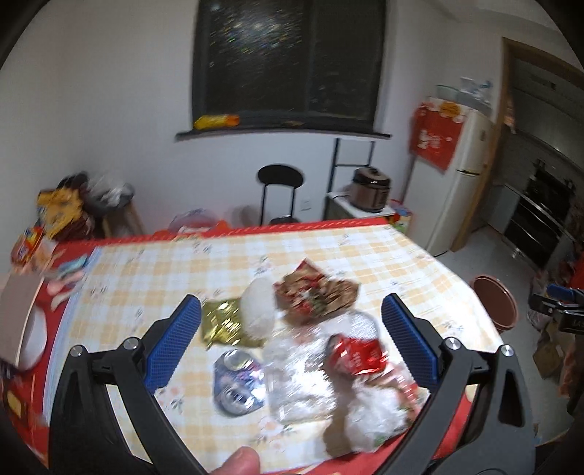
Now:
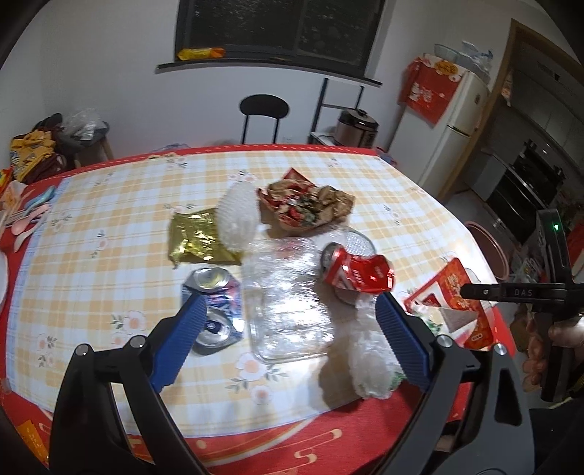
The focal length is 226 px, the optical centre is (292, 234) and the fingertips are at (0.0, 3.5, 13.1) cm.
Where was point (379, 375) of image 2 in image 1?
[364, 439]
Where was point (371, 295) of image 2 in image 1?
[366, 375]
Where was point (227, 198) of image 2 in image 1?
[249, 295]
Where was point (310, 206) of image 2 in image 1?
[319, 299]
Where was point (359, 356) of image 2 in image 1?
[351, 424]
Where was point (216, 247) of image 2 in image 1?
[242, 334]
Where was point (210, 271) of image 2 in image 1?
[237, 354]
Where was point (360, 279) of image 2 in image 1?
[358, 361]
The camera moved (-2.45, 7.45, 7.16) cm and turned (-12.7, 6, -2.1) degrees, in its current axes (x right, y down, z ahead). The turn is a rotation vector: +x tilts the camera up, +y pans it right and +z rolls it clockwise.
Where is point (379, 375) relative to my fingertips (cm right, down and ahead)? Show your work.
Match in image 1: (364, 439)
Lens distortion: too large to triangulate
Estimated depth ≈ 17.1 cm
Right of the camera ≈ 8.3 cm
Down from the camera ≈ 13.3 cm
Offset = (right, down, depth) - fingertips = (8.3, 13.3, 17.1) - (0.0, 3.5, 13.1) = (8.3, 9.8, 4.0) cm
Would closing now pinch that exact spot? no
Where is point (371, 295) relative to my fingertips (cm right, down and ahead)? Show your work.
Match in image 1: (366, 375)
Lens distortion: too large to triangulate
Estimated depth ≈ 25.8 cm
Right of the camera ≈ 9.8 cm
Down from the camera ≈ 7.5 cm
Offset = (right, down, depth) - fingertips = (9.8, 7.5, 25.8) - (0.0, 3.5, 13.1) = (9.8, 4.0, 12.7) cm
Would closing now pinch that exact spot? no
